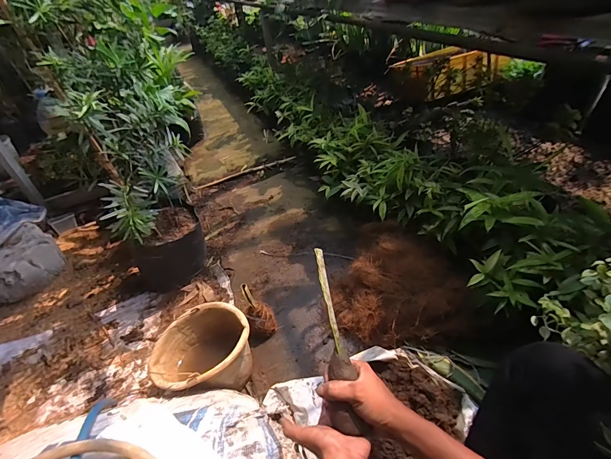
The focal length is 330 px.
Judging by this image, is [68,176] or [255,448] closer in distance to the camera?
[255,448]

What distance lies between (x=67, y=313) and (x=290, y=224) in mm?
873

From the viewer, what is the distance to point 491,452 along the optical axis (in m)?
0.473

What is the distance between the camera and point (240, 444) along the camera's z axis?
0.577 m

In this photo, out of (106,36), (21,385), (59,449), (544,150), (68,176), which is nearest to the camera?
(59,449)

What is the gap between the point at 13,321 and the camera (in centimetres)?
117.7

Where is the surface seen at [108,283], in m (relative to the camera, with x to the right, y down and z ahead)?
(-0.756, 0.209, 1.246)

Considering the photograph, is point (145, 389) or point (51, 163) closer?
point (145, 389)

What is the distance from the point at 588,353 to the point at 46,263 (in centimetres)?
163.6

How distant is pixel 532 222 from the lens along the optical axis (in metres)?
0.721

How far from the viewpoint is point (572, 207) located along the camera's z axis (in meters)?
1.110

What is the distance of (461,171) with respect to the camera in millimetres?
910

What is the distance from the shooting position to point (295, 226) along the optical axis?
51.76 inches

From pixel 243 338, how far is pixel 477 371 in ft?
1.847

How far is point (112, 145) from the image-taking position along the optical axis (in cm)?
91.8

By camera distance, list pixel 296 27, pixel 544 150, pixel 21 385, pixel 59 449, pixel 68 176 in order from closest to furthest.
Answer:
pixel 59 449, pixel 21 385, pixel 544 150, pixel 296 27, pixel 68 176

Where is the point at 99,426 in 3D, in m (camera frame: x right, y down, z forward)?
(-0.417, 0.399, 0.660)

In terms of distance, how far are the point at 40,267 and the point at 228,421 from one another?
1.108 metres

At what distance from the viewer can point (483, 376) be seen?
0.766 meters

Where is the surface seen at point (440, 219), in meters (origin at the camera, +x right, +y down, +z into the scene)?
(0.379, -0.027, 0.909)

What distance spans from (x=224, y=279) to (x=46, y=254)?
0.751 meters

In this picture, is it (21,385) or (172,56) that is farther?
(172,56)

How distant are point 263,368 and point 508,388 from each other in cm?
59.8
